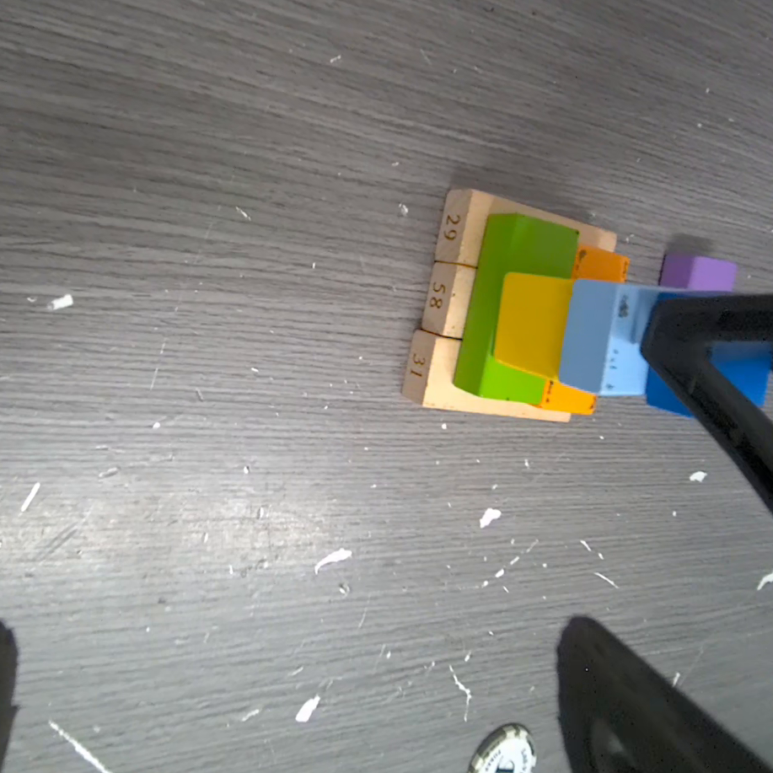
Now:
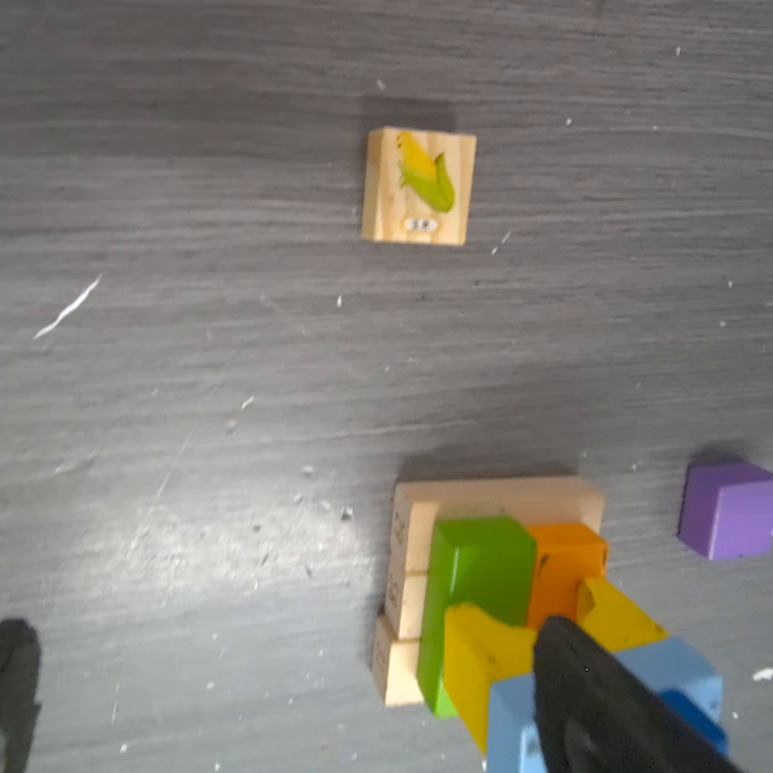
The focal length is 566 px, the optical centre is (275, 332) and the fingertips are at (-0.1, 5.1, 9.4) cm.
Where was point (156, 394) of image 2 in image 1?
[254, 19]
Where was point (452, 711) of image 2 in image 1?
[504, 374]
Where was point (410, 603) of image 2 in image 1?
[457, 297]
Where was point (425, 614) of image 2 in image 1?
[469, 308]
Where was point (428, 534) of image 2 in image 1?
[482, 224]
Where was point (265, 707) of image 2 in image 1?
[302, 409]
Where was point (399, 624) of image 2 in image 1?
[444, 322]
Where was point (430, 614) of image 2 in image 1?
[476, 301]
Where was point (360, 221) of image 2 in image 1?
out of view
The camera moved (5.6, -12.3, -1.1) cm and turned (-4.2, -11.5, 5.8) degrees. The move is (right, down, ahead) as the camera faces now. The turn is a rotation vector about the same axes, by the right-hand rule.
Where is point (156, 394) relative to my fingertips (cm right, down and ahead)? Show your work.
In image 1: (254, 19)
Lens distortion: small
Corrected for the turn = (254, 19) rotated by (4.2, 11.5, -5.8) degrees = (334, -42)
Shift in y = -42 - 394 = -436 px
Pixels from centre = -42 - 332 = -374 px
Depth = (focal length * move down - pixels from centre * move ahead) / shift = (566 * (-12.3) - (-374) * (-1.1)) / (-436) = (-6961.8 - 411.4) / (-436) = -7373.2 / (-436) = 16.9 cm
Right of the camera: about -3.6 cm
Down from the camera: about 1.7 cm
Offset = (right, down, depth) - fingertips = (-3.6, 1.7, 16.9) - (-0.1, 5.1, 9.4) = (-3.5, -3.4, 7.5) cm
If I closed now, would that point be between the fingertips? no
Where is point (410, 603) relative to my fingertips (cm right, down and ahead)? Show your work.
In image 1: (457, 297)
Lens distortion: small
Corrected for the turn = (457, 297) rotated by (4.2, 11.5, -5.8) degrees = (588, 224)
Shift in y = 224 - 603 = -379 px
Pixels from centre = 224 - 332 = -108 px
Depth = (focal length * move down - pixels from centre * move ahead) / shift = (566 * (-12.3) - (-108) * (-1.1)) / (-379) = (-6961.8 - 118.8) / (-379) = -7080.6 / (-379) = 18.7 cm
Right of the camera: about 4.4 cm
Down from the camera: about 8.4 cm
Offset = (right, down, depth) - fingertips = (4.4, 8.4, 18.7) - (-0.1, 5.1, 9.4) = (4.5, 3.3, 9.3) cm
If I closed now, would that point be between the fingertips? no
